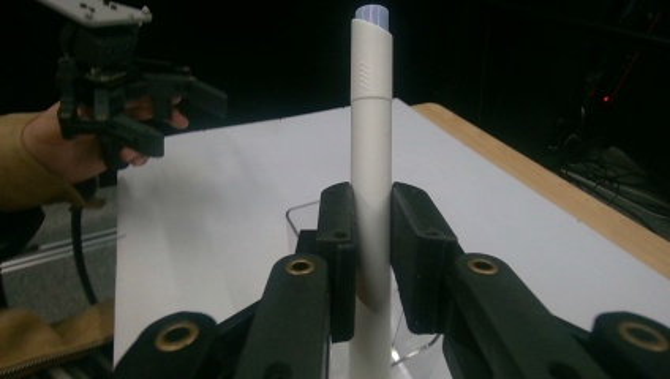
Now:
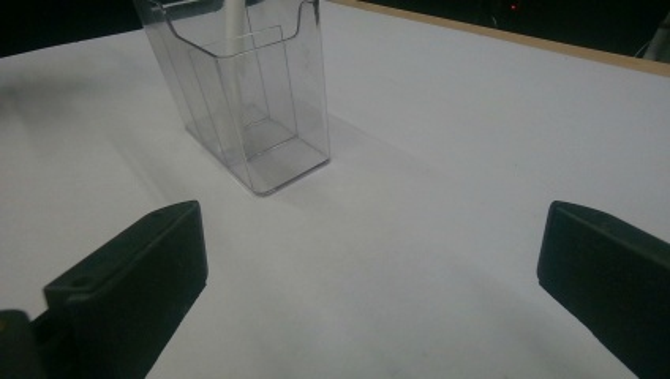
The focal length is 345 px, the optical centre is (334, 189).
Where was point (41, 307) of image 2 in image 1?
out of view
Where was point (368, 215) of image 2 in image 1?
out of view
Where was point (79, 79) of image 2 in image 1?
[208, 188]
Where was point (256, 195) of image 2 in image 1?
out of view
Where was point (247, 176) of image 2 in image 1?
out of view
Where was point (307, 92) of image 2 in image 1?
[427, 363]
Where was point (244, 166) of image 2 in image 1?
out of view
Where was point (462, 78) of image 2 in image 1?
[560, 290]
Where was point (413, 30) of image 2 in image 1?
[513, 193]
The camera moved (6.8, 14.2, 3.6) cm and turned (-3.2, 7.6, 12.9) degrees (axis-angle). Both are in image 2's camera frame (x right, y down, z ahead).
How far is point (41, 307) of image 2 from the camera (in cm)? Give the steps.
In image 1: out of view, so can't triangulate
Depth ≈ 16.1 cm
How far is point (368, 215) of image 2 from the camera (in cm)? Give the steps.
In image 1: out of view, so can't triangulate
Depth ≈ 19.7 cm
